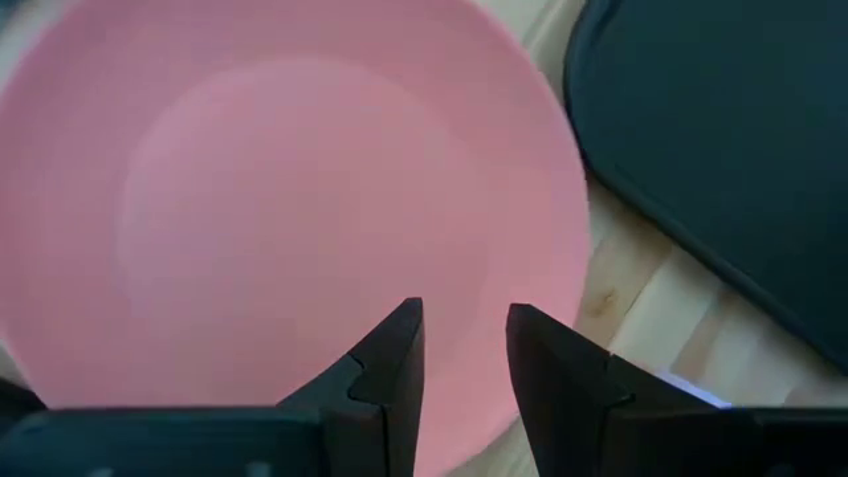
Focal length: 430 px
In the wrist camera's image, what's the vertical gap between the pink plate located at <289, 163> and the gripper's pointing direction? Report lengths in m. Number only. Positive means down. -0.021
How far sideways must you move the gripper to be aligned with the pink plate located at <289, 163>? Report lengths in m. Number only. Positive means right. -0.077
Looking down the gripper's axis, how far ahead of the tips is the pink plate located at <289, 163>? Report lengths in m. Number only. 0.109
